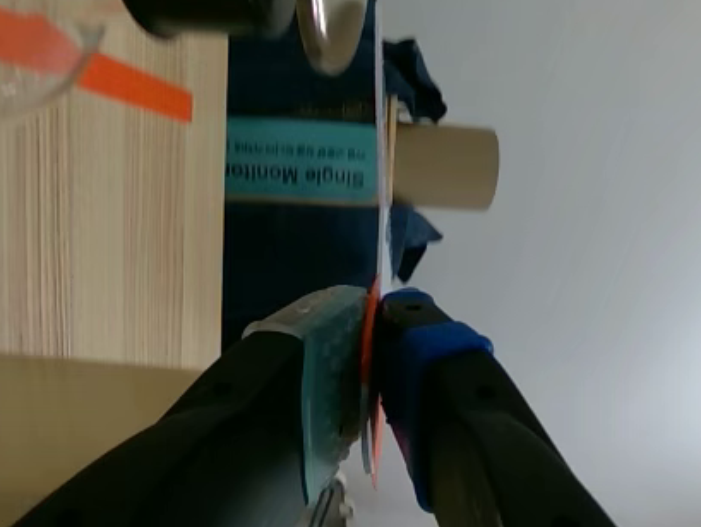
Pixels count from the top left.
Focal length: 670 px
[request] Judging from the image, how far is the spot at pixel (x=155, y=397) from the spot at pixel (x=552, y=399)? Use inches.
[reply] 64.1 inches
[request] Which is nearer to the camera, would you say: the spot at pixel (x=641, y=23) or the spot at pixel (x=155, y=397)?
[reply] the spot at pixel (x=155, y=397)
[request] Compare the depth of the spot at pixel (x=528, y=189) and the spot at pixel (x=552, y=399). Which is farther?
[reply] the spot at pixel (x=552, y=399)
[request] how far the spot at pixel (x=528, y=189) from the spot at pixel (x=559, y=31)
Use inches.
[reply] 11.9 inches
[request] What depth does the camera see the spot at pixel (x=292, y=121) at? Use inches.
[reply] 22.8 inches
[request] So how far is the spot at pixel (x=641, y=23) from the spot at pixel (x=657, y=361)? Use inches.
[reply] 34.1 inches
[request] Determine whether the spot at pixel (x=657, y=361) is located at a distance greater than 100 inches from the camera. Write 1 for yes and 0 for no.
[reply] 0
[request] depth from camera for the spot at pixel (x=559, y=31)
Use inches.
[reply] 38.2 inches
